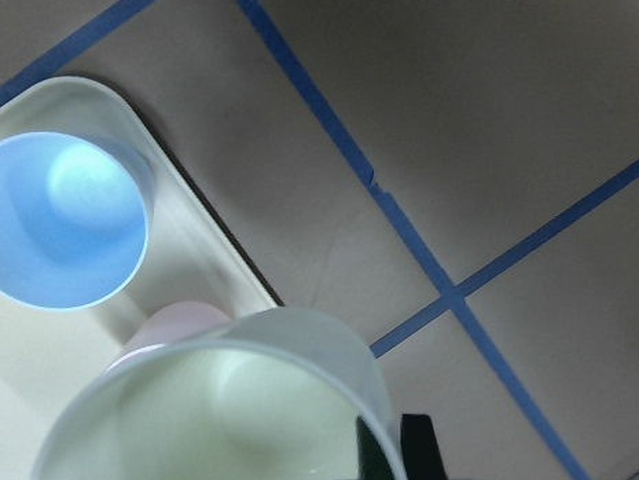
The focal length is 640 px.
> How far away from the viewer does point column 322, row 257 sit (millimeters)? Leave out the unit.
374
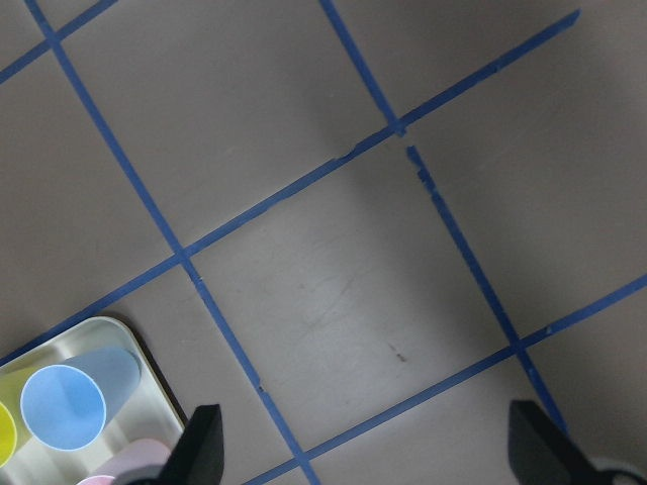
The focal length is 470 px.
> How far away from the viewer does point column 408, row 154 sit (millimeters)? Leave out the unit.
432
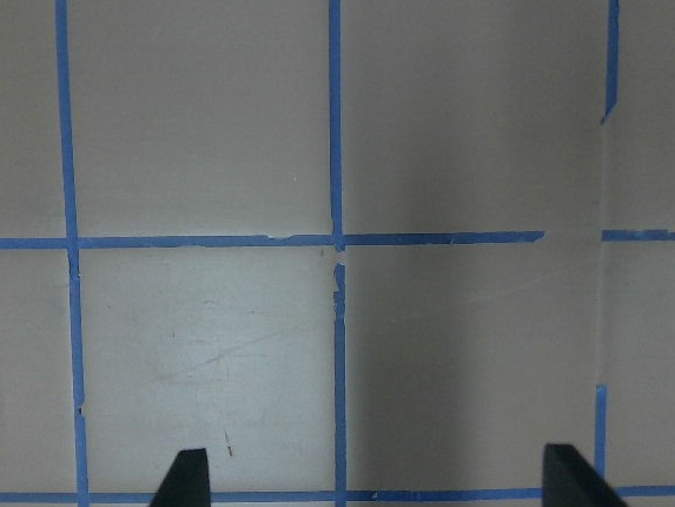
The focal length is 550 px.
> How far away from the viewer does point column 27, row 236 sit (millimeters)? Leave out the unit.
489
